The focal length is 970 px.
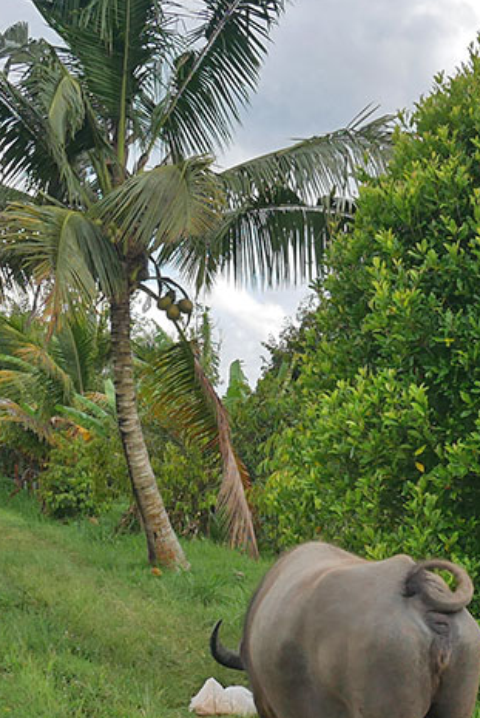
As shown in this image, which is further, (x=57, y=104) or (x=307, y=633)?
(x=57, y=104)

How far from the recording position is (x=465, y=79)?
6433 mm

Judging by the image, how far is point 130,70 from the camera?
10.7 metres

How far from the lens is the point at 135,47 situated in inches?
418

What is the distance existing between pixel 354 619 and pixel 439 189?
3.25 meters

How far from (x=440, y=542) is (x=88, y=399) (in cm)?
1124

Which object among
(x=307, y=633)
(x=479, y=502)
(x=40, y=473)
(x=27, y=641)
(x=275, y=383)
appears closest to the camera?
(x=307, y=633)

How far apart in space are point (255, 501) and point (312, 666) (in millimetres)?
7337

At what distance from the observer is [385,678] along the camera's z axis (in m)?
3.34

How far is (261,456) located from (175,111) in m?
4.42

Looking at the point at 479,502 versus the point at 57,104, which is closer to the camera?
the point at 479,502

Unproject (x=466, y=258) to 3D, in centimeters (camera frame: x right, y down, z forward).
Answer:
(131, -58, 564)

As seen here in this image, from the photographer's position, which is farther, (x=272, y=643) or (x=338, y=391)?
(x=338, y=391)

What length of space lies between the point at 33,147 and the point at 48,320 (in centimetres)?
231

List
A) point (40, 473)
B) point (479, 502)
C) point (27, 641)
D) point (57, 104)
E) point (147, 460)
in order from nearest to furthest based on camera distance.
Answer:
1. point (479, 502)
2. point (27, 641)
3. point (57, 104)
4. point (147, 460)
5. point (40, 473)

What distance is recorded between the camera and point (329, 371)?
6356mm

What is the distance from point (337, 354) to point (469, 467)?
135cm

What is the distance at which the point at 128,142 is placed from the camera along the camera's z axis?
11.2 metres

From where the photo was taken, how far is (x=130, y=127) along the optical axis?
11.2 metres

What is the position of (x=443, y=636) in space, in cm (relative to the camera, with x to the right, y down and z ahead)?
(72, 98, 336)

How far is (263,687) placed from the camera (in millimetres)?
4098

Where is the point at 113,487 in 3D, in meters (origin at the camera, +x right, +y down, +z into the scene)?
(-1.96, 2.00, 15.07)

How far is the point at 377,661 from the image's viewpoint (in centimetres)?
336
